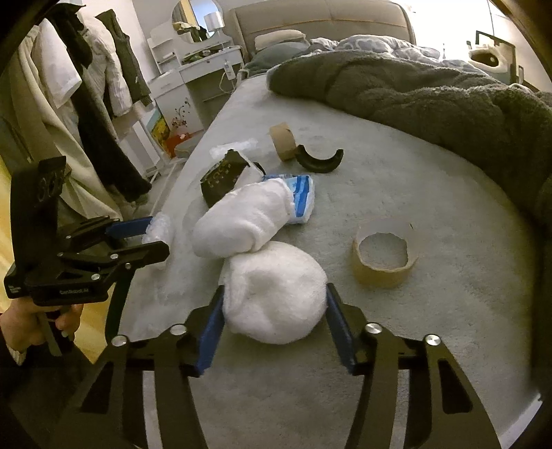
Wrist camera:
- depth reading for the white dressing table at (197, 79): 1293mm
- distant one of the white fluffy wad at (276, 297), the blue-and-white wrapper at (302, 193): The blue-and-white wrapper
- depth to the surface at (433, 108): 173mm
